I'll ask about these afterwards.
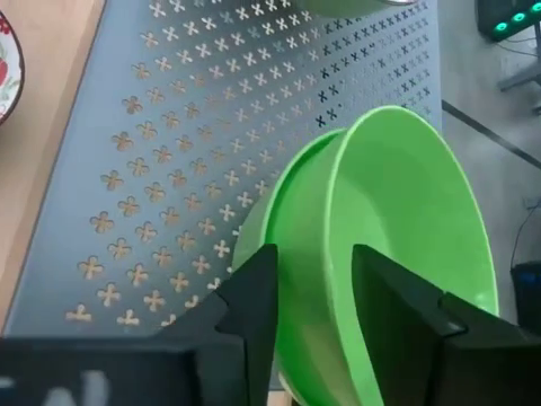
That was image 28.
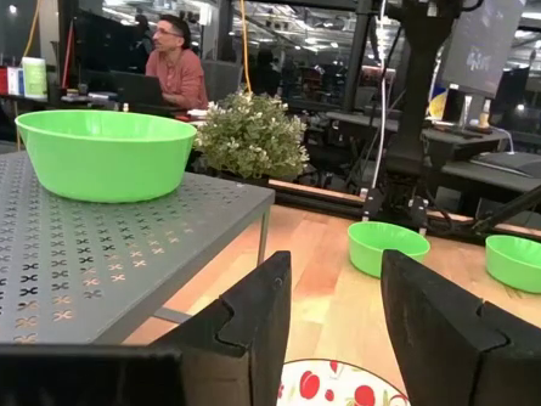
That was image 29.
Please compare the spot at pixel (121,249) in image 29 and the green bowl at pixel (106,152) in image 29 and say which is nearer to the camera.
The spot at pixel (121,249) in image 29
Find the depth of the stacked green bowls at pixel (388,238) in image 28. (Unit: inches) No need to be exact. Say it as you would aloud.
Seven inches
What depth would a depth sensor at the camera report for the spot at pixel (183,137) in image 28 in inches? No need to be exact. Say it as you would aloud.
Six inches
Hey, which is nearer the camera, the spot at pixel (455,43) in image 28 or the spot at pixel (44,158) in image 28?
The spot at pixel (44,158) in image 28
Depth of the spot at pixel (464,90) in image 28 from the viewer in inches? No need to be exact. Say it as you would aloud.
Ninety-one inches
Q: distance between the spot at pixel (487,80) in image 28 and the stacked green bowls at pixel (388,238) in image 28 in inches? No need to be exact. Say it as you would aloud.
One hundred thirteen inches
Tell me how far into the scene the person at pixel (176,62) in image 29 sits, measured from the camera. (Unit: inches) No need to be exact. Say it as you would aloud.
Ninety-five inches
